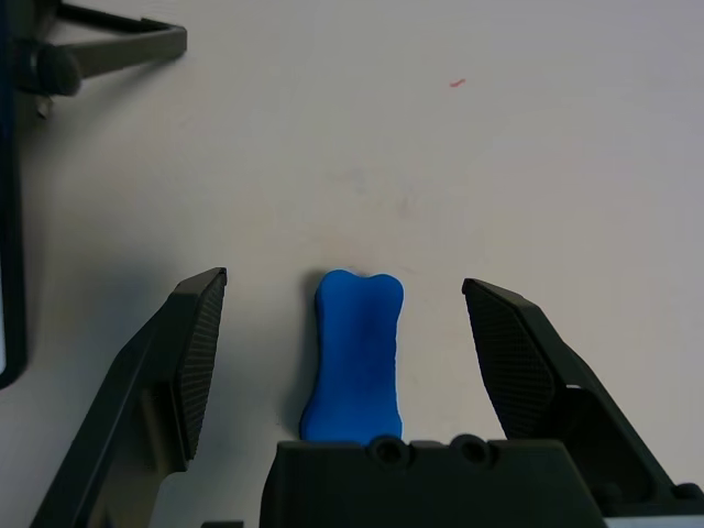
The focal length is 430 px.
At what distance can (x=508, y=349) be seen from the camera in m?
0.107

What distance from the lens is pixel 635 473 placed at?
2.89 inches

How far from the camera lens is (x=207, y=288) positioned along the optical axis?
0.110 m

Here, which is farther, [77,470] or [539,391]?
[539,391]

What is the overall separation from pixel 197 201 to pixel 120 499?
14.7 cm

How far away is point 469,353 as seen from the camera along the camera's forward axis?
0.667ft

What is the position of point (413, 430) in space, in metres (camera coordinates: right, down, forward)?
(0.030, 0.076, 0.195)

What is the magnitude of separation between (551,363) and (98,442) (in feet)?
0.279

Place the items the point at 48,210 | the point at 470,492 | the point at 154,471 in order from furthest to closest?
the point at 48,210 → the point at 154,471 → the point at 470,492

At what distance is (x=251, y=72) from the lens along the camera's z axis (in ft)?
0.681

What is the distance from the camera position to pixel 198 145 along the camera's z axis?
7.84 inches

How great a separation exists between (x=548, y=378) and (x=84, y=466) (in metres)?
0.085

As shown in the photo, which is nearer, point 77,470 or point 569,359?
point 77,470

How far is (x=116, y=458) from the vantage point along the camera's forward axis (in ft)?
0.217

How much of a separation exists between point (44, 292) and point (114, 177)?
0.189 ft

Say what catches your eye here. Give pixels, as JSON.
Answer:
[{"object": "eraser", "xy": [358, 364]}]

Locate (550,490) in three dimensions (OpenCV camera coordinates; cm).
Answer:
(2.9, 3.2, 6.0)

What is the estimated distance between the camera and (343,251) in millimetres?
201
